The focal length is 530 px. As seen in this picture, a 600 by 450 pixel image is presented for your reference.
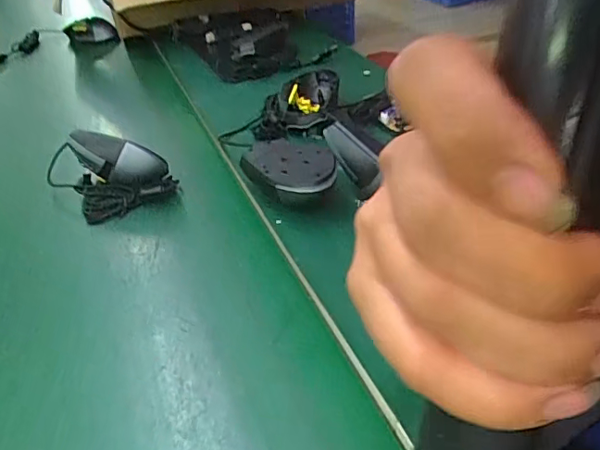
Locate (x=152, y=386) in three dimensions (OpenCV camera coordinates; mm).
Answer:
(-108, 118, 387)

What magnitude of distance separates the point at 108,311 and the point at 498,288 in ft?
1.34

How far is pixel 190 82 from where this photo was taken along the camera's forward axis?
3.083ft

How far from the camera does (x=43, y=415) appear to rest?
380 mm

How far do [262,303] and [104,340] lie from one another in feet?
0.43

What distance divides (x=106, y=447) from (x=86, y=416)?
0.112 feet

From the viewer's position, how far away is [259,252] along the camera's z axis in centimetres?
50.7

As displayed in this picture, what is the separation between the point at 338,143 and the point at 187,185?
199mm

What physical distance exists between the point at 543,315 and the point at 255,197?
1.472ft

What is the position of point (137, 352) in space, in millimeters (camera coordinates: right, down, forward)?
(-129, 101, 418)

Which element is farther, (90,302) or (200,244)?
(200,244)

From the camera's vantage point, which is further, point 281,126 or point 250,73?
point 250,73

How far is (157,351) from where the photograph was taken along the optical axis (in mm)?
417

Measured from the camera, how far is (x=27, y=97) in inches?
51.18

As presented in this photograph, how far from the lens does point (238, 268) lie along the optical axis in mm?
496

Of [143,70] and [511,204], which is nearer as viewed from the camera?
[511,204]

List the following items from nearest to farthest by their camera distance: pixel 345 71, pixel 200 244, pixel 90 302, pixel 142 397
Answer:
1. pixel 142 397
2. pixel 90 302
3. pixel 200 244
4. pixel 345 71

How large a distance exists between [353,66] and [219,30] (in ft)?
1.98

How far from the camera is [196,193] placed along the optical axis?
61.8 centimetres

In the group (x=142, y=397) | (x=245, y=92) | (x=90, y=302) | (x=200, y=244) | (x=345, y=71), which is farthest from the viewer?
(x=345, y=71)

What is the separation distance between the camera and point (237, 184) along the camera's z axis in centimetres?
60.7

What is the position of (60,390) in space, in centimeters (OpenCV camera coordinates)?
(-17.9, 12.4, 39.5)

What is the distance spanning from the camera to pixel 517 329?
0.12 metres
